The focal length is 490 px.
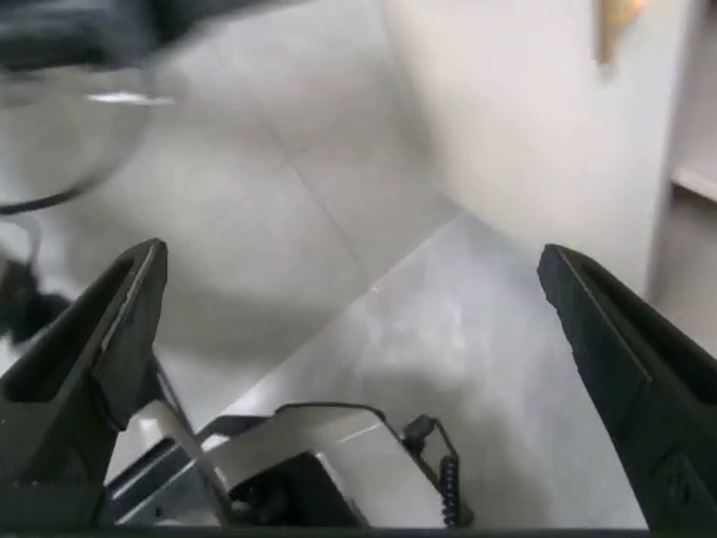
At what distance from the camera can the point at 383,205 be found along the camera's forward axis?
0.92m

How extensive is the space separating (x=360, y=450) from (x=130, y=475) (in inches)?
14.43

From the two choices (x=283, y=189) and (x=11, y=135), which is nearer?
(x=11, y=135)

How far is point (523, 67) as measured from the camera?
46.0 cm

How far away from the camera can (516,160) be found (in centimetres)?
57.5

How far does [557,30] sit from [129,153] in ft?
1.68

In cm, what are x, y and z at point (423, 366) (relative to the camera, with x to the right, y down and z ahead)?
(11.6, 17.8, 90.1)

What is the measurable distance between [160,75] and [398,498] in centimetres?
66.7

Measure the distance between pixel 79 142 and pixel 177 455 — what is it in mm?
395

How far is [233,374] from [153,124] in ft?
1.75

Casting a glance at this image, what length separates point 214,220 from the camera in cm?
74.9

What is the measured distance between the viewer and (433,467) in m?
0.78

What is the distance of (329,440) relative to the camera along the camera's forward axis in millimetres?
771

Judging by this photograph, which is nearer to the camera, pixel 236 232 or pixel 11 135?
pixel 11 135

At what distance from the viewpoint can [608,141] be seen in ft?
1.44

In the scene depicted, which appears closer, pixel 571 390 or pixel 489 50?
pixel 489 50

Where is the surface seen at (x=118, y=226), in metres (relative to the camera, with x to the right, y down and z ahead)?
(-0.343, -0.061, 0.675)

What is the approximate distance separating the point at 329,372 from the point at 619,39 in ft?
2.46

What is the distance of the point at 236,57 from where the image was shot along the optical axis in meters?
0.62

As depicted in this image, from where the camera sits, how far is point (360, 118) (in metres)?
0.79

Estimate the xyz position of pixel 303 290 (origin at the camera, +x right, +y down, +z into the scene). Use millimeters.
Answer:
(-107, 42, 938)
